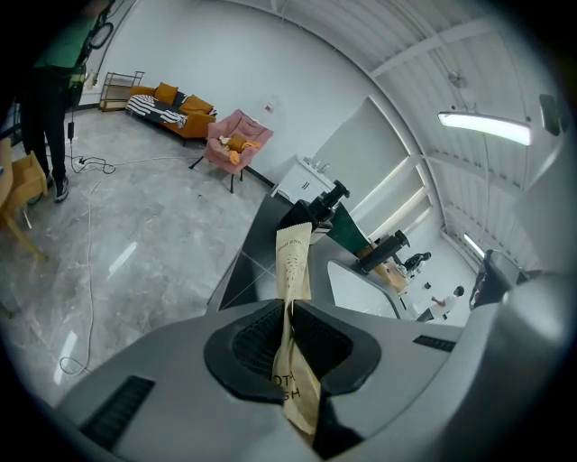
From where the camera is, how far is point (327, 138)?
2.110m

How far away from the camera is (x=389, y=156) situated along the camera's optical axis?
88.75 inches

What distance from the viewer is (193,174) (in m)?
1.362

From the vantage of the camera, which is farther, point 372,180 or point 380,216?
point 380,216

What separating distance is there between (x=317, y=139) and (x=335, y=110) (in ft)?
2.020

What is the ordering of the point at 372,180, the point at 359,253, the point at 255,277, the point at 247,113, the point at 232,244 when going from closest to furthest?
the point at 255,277
the point at 232,244
the point at 247,113
the point at 372,180
the point at 359,253

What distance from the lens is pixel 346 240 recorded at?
263.0 cm

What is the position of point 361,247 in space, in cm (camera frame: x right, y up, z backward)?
(158.8, -38.4, -278.7)

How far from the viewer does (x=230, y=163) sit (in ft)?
4.450

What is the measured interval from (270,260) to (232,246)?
1.037 meters

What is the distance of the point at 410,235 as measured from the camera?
128.69 inches

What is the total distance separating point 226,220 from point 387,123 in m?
3.263

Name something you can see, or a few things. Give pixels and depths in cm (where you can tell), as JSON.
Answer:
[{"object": "slim brown paper sachet", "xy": [293, 262]}, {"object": "orange sofa", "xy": [167, 99]}, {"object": "pink armchair", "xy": [236, 144], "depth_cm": 143.2}, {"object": "black faucet", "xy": [329, 203], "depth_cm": 23.5}]

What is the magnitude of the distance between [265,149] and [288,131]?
52.2 centimetres

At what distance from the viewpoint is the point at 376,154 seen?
88.86 inches

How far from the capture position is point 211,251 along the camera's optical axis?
0.970 meters

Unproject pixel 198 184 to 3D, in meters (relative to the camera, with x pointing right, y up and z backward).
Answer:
(-1.033, 0.524, -1.334)

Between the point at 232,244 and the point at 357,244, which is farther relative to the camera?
the point at 357,244
